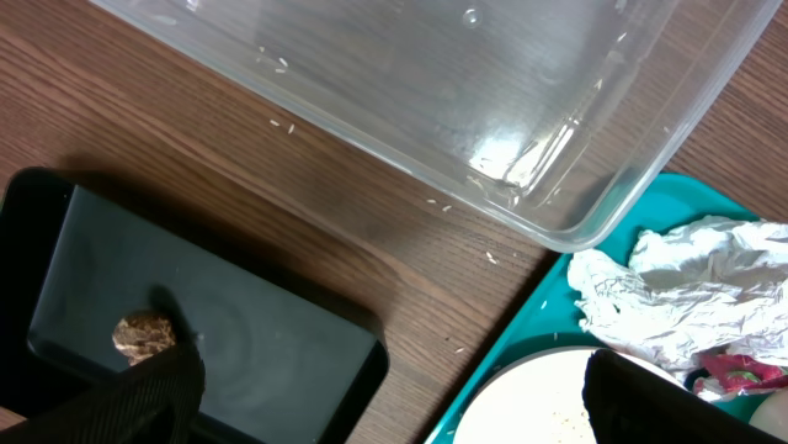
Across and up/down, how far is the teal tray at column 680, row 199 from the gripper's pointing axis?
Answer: 19.1 cm right; 3.0 cm down
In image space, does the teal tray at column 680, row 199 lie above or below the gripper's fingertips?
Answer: above
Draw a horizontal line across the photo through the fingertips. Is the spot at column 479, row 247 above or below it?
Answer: above
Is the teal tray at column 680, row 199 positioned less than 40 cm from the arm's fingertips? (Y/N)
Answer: Y
